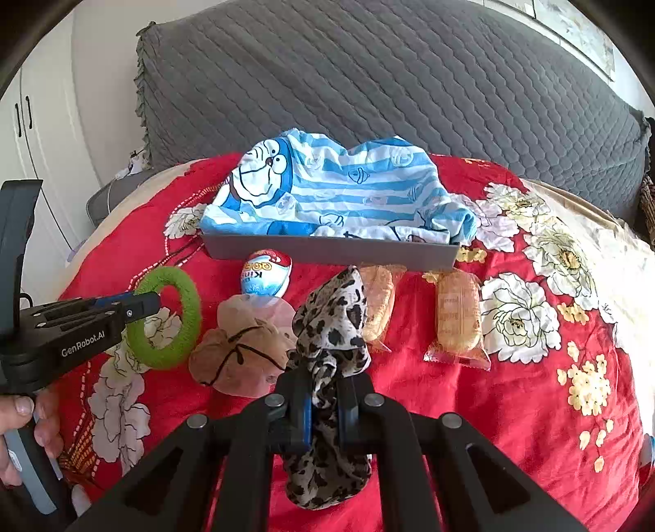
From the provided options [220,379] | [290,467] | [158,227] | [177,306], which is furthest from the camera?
[158,227]

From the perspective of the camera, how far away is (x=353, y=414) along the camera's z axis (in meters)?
0.07

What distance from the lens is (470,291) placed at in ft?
0.63

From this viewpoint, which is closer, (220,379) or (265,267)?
(220,379)

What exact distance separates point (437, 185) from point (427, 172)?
2.89 inches

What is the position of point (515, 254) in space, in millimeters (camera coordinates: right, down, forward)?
(237, -39, 247)

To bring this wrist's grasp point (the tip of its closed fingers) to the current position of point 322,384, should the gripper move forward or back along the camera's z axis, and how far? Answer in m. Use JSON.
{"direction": "back", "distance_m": 0.043}

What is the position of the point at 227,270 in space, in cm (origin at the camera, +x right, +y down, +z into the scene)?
(-11.8, -1.9, 28.7)

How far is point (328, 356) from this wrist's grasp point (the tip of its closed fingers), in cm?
4.1

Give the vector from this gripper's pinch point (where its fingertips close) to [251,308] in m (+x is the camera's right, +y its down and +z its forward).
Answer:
(-0.058, -0.019, 0.059)

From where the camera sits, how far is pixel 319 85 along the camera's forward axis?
49.4 cm

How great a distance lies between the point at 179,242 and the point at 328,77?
1.776ft

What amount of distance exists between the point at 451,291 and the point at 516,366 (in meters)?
0.09

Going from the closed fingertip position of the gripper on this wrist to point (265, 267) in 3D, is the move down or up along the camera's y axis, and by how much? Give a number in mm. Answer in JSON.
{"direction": "up", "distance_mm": 54}

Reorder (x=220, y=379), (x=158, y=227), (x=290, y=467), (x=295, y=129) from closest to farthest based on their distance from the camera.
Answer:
(x=290, y=467) → (x=220, y=379) → (x=158, y=227) → (x=295, y=129)

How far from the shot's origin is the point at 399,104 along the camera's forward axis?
1.647 feet

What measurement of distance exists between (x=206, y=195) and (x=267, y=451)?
0.45m

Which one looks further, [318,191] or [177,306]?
[318,191]

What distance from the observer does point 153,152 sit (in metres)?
0.63

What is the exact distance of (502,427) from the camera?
12.8cm

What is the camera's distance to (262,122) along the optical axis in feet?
1.87

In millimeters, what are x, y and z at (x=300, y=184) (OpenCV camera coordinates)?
(-44, -173, 405)

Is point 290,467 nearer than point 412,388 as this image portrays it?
Yes

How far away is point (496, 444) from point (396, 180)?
38.2 cm

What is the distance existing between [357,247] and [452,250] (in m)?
0.10

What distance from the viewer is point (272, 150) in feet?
1.24

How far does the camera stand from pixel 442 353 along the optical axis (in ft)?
0.58
